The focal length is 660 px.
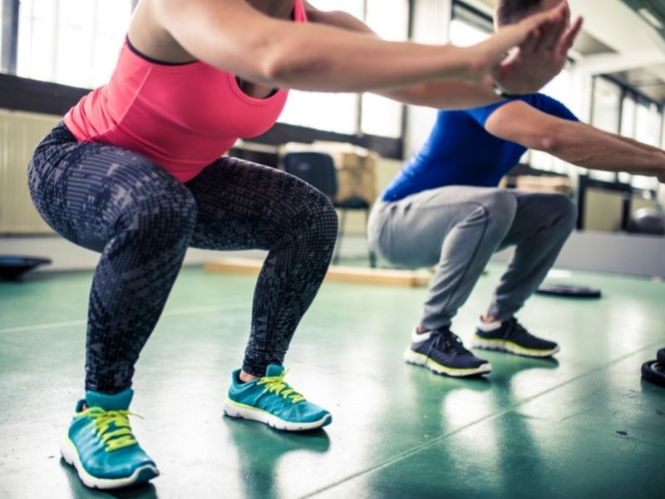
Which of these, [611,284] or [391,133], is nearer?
[611,284]

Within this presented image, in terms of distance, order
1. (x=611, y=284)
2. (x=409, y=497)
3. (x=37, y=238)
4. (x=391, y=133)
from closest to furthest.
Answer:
(x=409, y=497) → (x=37, y=238) → (x=611, y=284) → (x=391, y=133)

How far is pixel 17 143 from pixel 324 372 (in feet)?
9.27

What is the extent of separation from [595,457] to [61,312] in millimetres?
2041

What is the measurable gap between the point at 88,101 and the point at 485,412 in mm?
1046

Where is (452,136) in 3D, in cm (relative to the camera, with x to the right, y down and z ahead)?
(34, -32, 184)

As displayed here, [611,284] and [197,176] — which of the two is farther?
[611,284]

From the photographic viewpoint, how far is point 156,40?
0.96m

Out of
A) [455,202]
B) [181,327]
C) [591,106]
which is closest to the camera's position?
[455,202]

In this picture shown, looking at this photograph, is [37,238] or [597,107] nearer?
[37,238]

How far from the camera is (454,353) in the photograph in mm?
1816

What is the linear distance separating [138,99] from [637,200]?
1108 cm

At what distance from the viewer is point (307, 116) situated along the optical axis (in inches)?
239

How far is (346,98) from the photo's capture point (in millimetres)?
6578

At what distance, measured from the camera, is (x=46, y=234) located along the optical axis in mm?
3965

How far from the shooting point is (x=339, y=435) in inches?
50.2

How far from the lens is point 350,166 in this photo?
4.97m

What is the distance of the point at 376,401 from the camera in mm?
1524

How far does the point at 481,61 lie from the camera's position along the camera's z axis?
0.77 m

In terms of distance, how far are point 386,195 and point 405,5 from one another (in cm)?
571

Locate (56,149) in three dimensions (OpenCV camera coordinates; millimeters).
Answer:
(-482, -175, 1146)

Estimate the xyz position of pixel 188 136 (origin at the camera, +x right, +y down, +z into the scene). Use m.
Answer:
(-0.24, -0.19, 1.10)

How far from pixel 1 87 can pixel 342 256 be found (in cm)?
328
